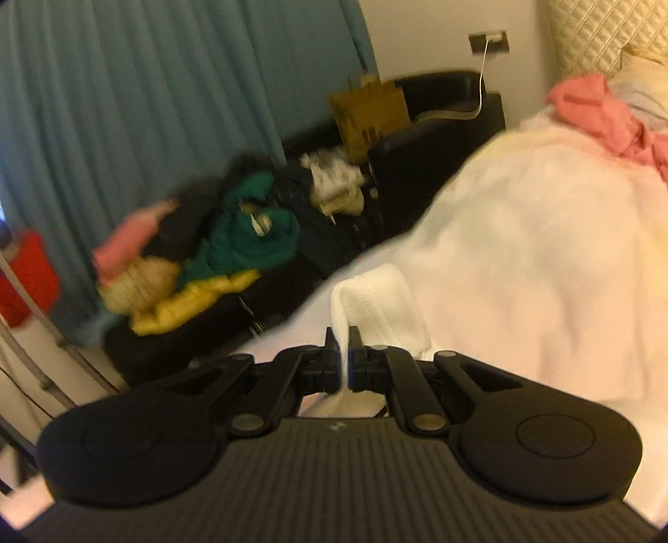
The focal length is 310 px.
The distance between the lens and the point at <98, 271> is 78.2cm.
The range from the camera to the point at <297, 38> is 107.3cm.
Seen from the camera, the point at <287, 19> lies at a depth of 101.3cm.
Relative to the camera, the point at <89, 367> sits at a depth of 74.1cm.
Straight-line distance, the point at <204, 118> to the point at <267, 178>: 51.6cm.
